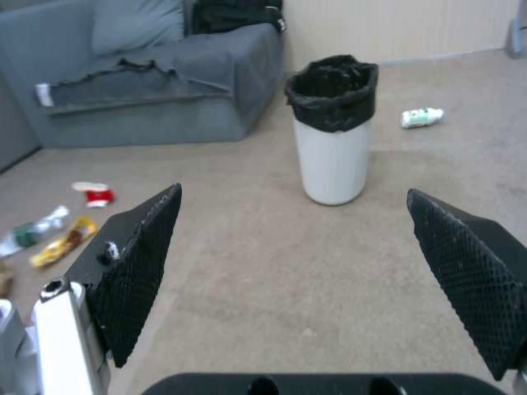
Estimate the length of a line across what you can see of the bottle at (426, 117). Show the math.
True size ≈ 14.9 cm
Edges: (401, 120), (444, 115)
Size in pixels = √((444 - 401)² + (120 - 115)²) = 43 px
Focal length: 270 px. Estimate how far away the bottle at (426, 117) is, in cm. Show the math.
Depth = focal length · true size / size in pixels = 270 · 14.9 / 43 = 93.6 cm
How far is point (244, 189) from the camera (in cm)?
94.5
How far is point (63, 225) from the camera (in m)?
1.02
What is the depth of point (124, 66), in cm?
120.5
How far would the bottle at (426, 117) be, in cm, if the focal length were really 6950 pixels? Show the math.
Depth = focal length · true size / size in pixels = 6950 · 14.9 / 43 = 2408.3 cm
